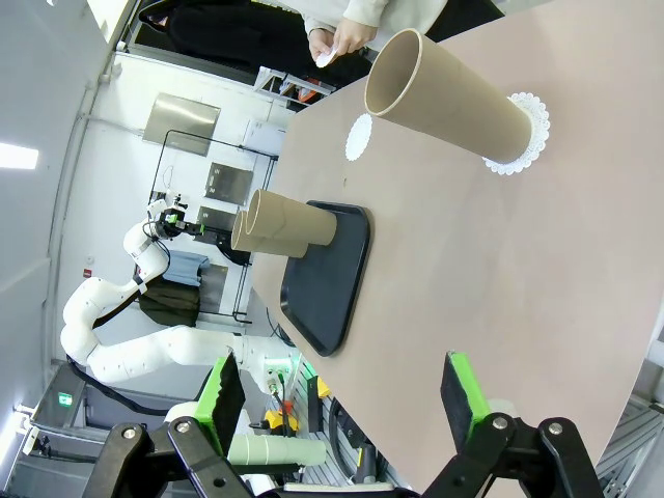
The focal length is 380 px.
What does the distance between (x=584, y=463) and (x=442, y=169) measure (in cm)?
43.2

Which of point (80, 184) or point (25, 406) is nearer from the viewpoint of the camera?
point (25, 406)

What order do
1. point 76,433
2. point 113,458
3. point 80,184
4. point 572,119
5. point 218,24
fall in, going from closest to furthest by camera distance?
1. point 113,458
2. point 572,119
3. point 218,24
4. point 76,433
5. point 80,184

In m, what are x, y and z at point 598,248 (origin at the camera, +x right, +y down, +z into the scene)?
(0.216, -0.012, 0.255)

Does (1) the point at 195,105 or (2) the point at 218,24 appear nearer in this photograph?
(2) the point at 218,24

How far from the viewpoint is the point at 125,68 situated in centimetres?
362.1

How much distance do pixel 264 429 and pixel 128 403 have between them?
16.79 inches

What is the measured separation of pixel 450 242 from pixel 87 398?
535.9cm

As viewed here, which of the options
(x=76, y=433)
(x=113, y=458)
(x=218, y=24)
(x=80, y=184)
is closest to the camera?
(x=113, y=458)

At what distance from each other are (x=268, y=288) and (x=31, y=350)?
3.902 m

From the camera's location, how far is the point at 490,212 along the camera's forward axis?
0.376 metres

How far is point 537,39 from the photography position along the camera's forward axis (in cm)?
33.0

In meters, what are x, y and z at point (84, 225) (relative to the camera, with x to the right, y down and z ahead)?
(-2.919, -0.433, 3.738)

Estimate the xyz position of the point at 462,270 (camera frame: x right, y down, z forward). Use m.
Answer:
(0.142, 0.008, 0.401)

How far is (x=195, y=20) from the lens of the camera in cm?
190.1

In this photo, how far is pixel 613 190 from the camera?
24.7 centimetres

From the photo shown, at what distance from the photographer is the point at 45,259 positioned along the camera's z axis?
329.0 centimetres

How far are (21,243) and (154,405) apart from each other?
100.51 inches

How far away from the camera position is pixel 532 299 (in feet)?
1.012

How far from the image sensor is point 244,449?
30.23 inches

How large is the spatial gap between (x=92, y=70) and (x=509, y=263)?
182.47 inches

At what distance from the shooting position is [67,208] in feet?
11.893
